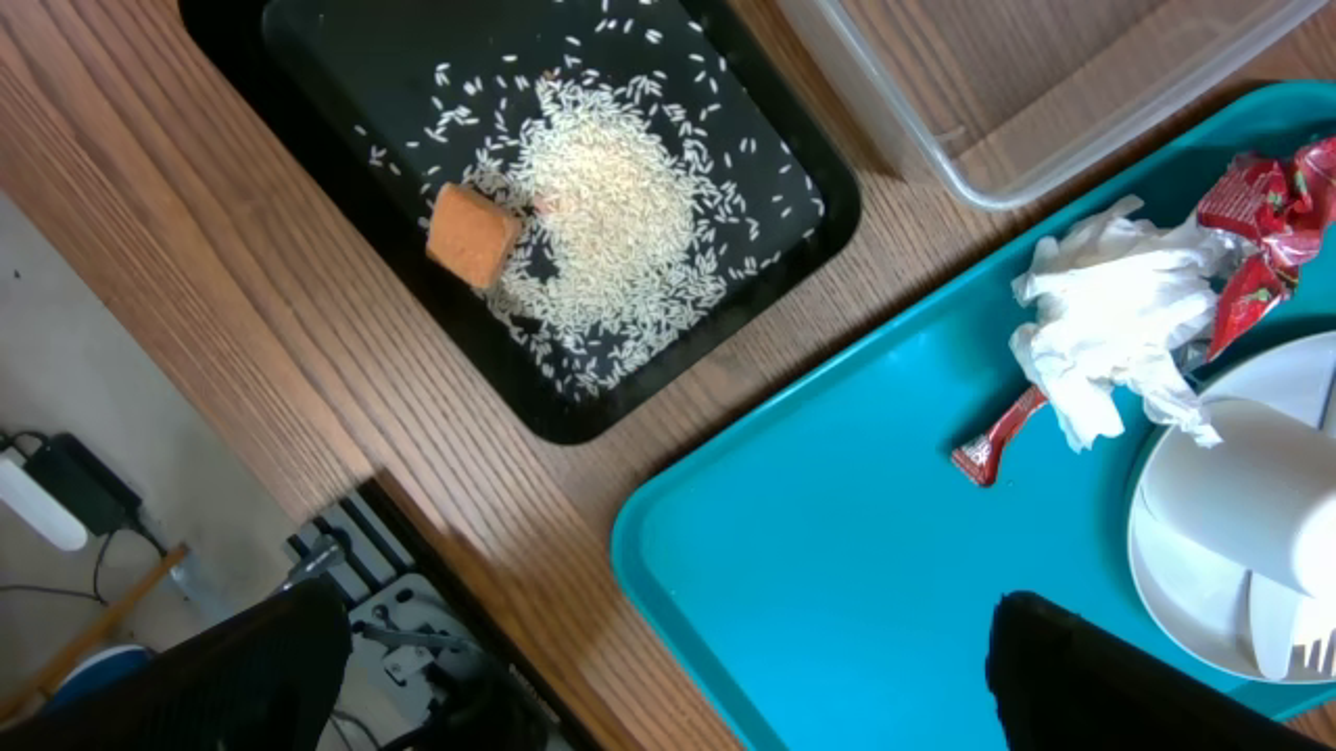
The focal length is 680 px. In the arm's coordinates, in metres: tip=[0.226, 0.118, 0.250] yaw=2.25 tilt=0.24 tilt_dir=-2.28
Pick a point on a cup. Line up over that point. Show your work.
Cup: pixel (1241, 493)
Going straight down, the gripper lands at: (690, 332)
Error right in the picture ≈ 0.239 m
Error up in the picture ≈ -0.058 m
Picture right, in the arm's axes = (cos(yaw), sin(yaw)) = (cos(2.25), sin(2.25)) = (-0.628, 0.778)
Picture up, in the arm's axes = (-sin(yaw), cos(yaw)) = (-0.778, -0.628)
Move = error right × picture right + error up × picture up = 0.239 × (-0.628, 0.778) + (-0.058) × (-0.778, -0.628) = (-0.105, 0.222) m
New position = tip + move = (0.226, 0.118) + (-0.105, 0.222) = (0.121, 0.340) m
Length of the move = √((-0.105)² + 0.222²) = 0.246 m
Lined up before moving (within 0.02 m)? 0.246 ≥ 0.02, so no
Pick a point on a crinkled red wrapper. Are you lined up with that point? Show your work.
Crinkled red wrapper: pixel (1268, 201)
Going straight down, the gripper lands at: (690, 332)
Error right in the picture ≈ 0.229 m
Error up in the picture ≈ 0.064 m
Picture right, in the arm's axes = (cos(yaw), sin(yaw)) = (cos(2.25), sin(2.25)) = (-0.628, 0.778)
Picture up, in the arm's axes = (-sin(yaw), cos(yaw)) = (-0.778, -0.628)
Move = error right × picture right + error up × picture up = 0.229 × (-0.628, 0.778) + 0.064 × (-0.778, -0.628) = (-0.194, 0.138) m
New position = tip + move = (0.226, 0.118) + (-0.194, 0.138) = (0.032, 0.256) m
Length of the move = √((-0.194)² + 0.138²) = 0.238 m
Lined up (within 0.02 m)? 0.238 ≥ 0.02, so no
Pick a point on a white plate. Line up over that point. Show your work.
White plate: pixel (1190, 580)
Going straight down, the gripper lands at: (690, 332)
Error right in the picture ≈ 0.267 m
Error up in the picture ≈ -0.128 m
Picture right, in the arm's axes = (cos(yaw), sin(yaw)) = (cos(2.25), sin(2.25)) = (-0.628, 0.778)
Picture up, in the arm's axes = (-sin(yaw), cos(yaw)) = (-0.778, -0.628)
Move = error right × picture right + error up × picture up = 0.267 × (-0.628, 0.778) + (-0.128) × (-0.778, -0.628) = (-0.068, 0.288) m
New position = tip + move = (0.226, 0.118) + (-0.068, 0.288) = (0.158, 0.406) m
Length of the move = √((-0.068)² + 0.288²) = 0.296 m
Lined up before moving (within 0.02 m)? 0.296 ≥ 0.02, so no
